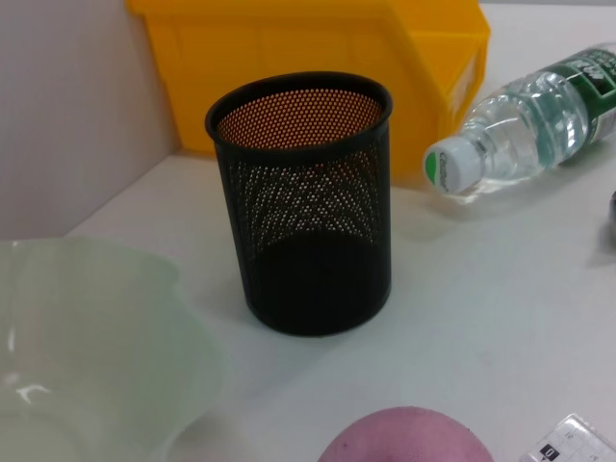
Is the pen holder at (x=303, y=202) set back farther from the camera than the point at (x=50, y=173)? No.
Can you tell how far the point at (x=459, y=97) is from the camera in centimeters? 39.5
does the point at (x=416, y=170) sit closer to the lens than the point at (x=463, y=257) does No.
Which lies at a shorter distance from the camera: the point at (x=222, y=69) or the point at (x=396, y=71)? point at (x=396, y=71)
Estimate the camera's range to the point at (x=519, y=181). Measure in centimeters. 38.5
